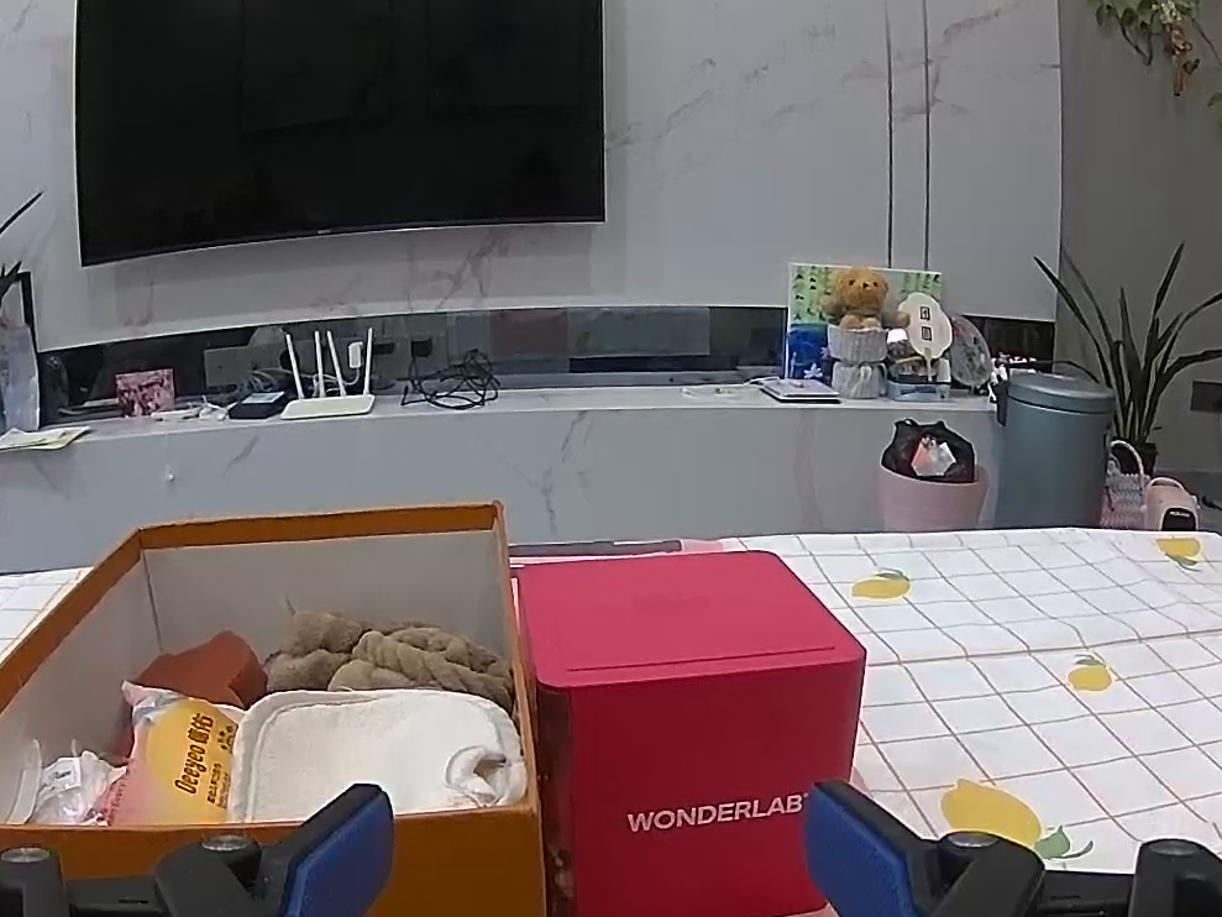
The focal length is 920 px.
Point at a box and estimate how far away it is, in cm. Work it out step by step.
Location: (699, 688)
Edges: (539, 755), (856, 724)
Size in pixels = √((856 - 539)² + (755 - 724)²) = 319 px
Actual size ≈ 11.0 cm
Depth = focal length × actual size / size in pixels = 920 × 11.0 / 319 = 31.7 cm
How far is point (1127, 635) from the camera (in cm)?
56.5
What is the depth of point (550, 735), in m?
0.297
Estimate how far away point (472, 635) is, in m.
0.503
